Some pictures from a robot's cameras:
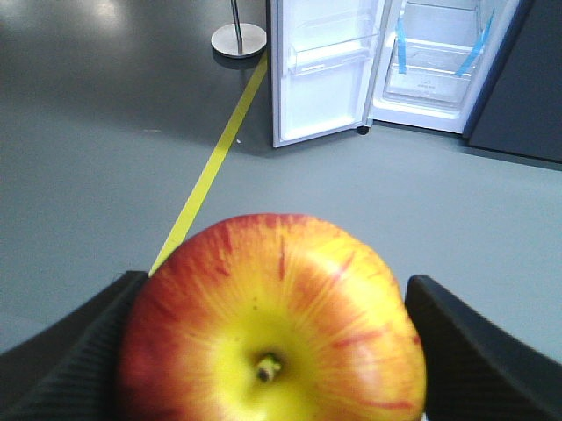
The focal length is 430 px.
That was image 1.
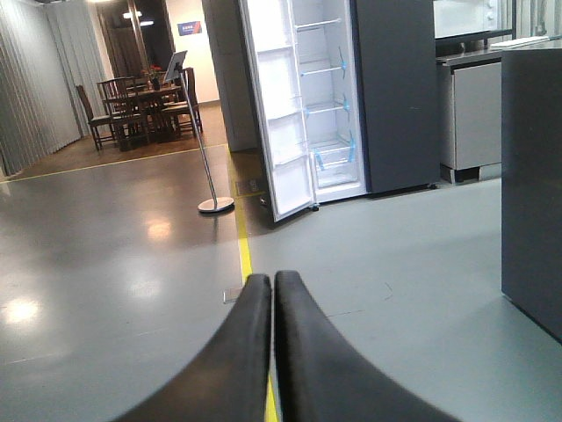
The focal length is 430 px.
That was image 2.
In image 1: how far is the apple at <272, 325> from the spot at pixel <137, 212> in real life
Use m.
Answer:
1.49 m
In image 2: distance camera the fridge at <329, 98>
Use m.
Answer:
3.14 m
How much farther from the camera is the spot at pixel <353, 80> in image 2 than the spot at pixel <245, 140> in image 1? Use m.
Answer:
0.95 m
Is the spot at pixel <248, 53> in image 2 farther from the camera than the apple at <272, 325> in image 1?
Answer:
yes
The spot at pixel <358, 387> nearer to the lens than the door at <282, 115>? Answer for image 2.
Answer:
yes
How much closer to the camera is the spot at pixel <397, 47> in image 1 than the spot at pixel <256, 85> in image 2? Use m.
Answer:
0.83 m
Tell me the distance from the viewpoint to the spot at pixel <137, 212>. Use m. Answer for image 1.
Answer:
1.50 m
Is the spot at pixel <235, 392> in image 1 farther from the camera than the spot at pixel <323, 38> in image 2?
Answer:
no
